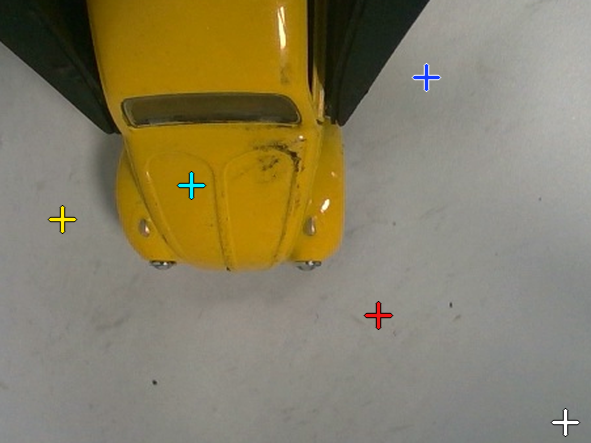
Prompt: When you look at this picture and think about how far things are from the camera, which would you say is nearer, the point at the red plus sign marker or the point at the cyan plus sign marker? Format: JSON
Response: {"estimate": "point at the cyan plus sign marker"}

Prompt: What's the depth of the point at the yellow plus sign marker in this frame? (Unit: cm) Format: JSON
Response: {"estimate_cm": 13.1}

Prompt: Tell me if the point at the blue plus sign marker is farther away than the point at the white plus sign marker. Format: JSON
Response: {"estimate": false}

